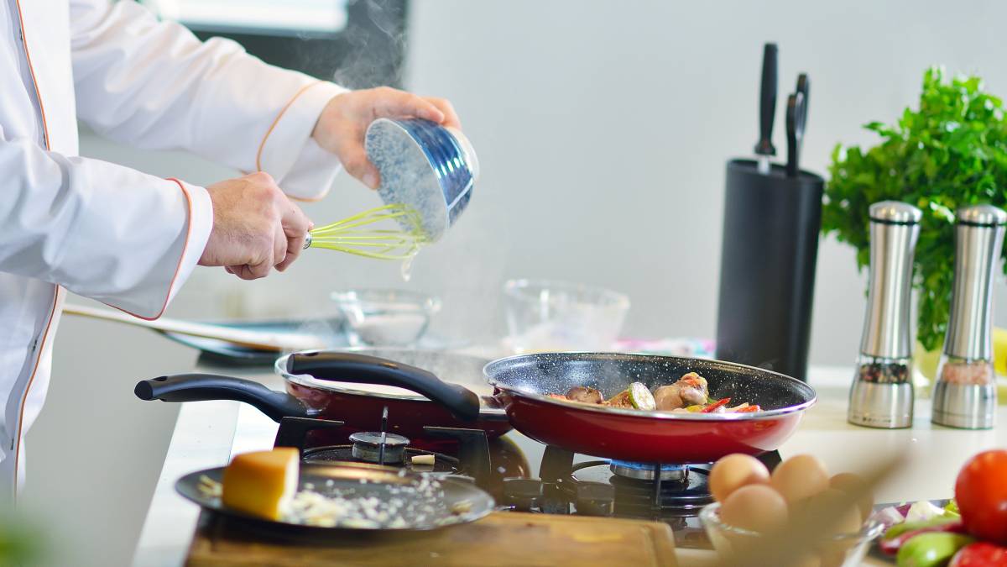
Can you tell how far the red frying pan near x=648, y=426 is from the camera (metres)? Number only. -> 1.22
Please estimate how far the pepper grinder near x=887, y=322 lies from the black knife block near x=769, y=266. Give it in metres. Number only. -> 0.17
how far is the red frying pan near x=648, y=426 from the surface at x=111, y=8 in real life
Give it in metres. Number only. -> 0.88
Tell me the distance from the camera to the black knife block near x=769, y=266. Give it in metres. Number only. -> 1.73
Tell me if the pepper grinder near x=887, y=322 is nearer to the camera than 2 m. -> Yes.
In this picture, how far from the camera is the surface at x=127, y=249 (metres)? Number only. -> 1.30
